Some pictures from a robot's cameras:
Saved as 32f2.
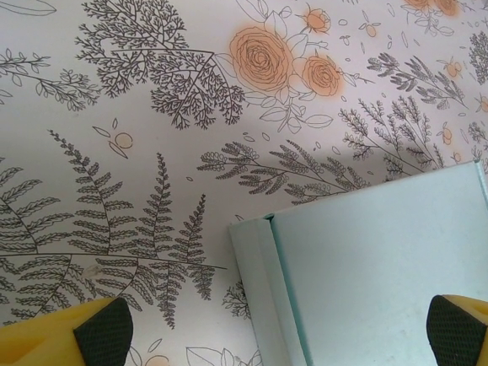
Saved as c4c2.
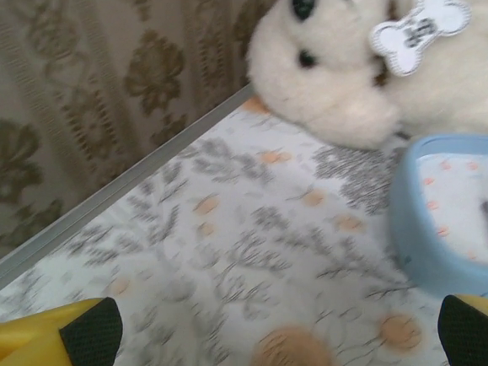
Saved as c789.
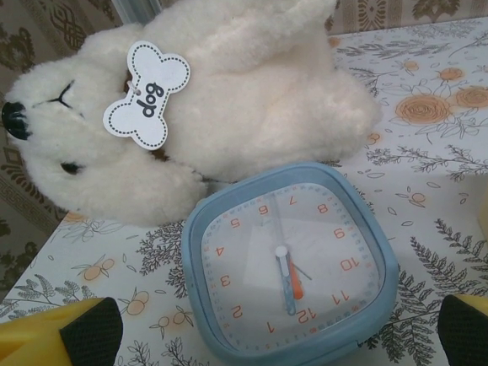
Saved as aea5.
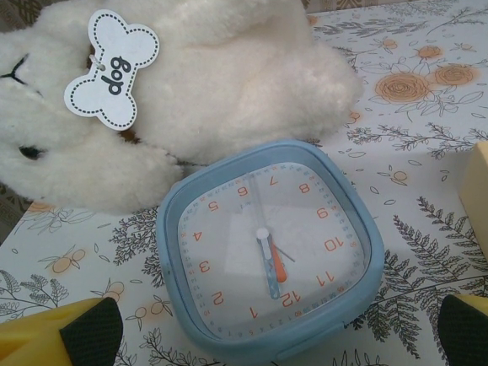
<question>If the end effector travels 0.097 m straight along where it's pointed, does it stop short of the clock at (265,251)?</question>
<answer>No.</answer>
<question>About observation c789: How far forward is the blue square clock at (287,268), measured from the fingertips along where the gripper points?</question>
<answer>The blue square clock at (287,268): 0.050 m.</answer>
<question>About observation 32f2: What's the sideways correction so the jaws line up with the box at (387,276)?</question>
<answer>It's 0.051 m to the right.</answer>
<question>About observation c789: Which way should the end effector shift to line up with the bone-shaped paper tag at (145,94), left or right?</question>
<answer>left</answer>
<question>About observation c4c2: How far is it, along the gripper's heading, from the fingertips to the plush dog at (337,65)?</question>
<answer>Looks like 0.156 m.</answer>
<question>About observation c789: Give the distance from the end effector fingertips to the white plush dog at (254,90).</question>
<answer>Approximately 0.125 m.</answer>
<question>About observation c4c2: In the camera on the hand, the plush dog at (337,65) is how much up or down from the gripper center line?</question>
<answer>Go 0.053 m up.</answer>
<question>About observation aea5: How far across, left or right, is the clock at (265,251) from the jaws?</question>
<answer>Maybe 0.005 m to the left.</answer>
